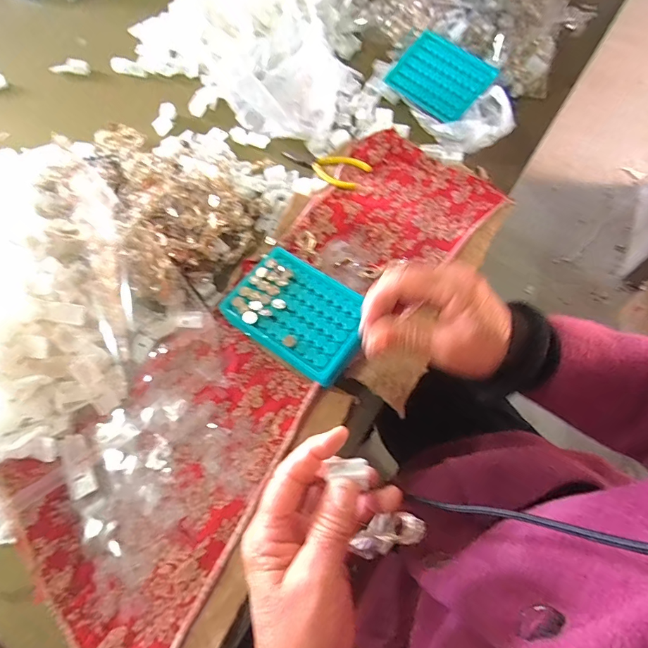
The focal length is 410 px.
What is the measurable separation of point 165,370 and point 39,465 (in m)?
0.128

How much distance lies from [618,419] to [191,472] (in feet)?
1.172

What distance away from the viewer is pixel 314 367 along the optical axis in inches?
15.05

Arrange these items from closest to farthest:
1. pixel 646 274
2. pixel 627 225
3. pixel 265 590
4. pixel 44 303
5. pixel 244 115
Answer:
pixel 265 590
pixel 44 303
pixel 244 115
pixel 646 274
pixel 627 225

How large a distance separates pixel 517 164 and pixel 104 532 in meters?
0.648

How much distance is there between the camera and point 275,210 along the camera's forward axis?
0.503 m

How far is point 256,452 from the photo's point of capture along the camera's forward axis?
36.9cm

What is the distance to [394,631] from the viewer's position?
36.0 centimetres

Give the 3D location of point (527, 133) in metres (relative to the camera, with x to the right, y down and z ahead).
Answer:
(0.283, -0.266, 0.570)

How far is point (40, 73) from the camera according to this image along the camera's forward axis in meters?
0.657

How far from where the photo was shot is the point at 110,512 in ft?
1.128

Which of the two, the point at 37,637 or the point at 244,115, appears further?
the point at 244,115

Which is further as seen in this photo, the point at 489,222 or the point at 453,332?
the point at 489,222

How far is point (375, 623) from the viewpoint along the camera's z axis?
382mm

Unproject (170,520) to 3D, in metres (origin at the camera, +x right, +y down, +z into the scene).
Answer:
(-0.131, 0.166, 0.343)

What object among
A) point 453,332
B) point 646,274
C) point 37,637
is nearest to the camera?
point 453,332

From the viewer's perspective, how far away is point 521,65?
1.869 feet

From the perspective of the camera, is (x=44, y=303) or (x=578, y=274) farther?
(x=578, y=274)

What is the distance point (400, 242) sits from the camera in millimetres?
474

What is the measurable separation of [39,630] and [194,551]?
0.448 feet

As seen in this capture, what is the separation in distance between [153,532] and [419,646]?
22.7 centimetres

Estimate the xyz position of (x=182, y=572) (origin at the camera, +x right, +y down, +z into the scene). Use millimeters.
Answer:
(-114, 200, 325)

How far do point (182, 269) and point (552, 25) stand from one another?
58.6 centimetres
